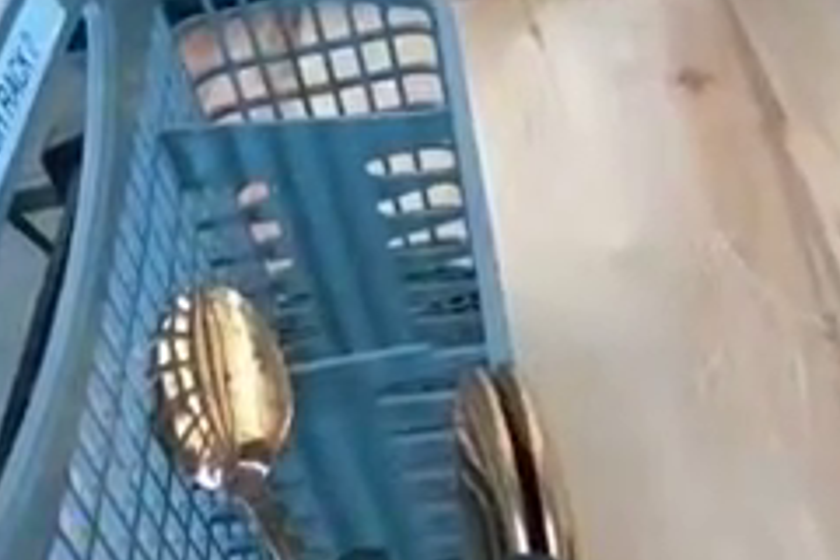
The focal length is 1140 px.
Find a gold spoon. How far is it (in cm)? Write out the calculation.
Pixel: (218, 355)
Opposite edges: (163, 441), (288, 432)
Size in the image = sqrt((288 - 163)^2 + (441 - 432)^2) = 125 px
Physical size ≈ 3.0 cm
Distance = focal length * physical size / size in the image = 1140 * 3.0 / 125 = 27.4 cm
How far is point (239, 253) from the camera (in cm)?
35.0
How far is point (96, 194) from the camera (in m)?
0.266
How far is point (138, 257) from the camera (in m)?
0.284
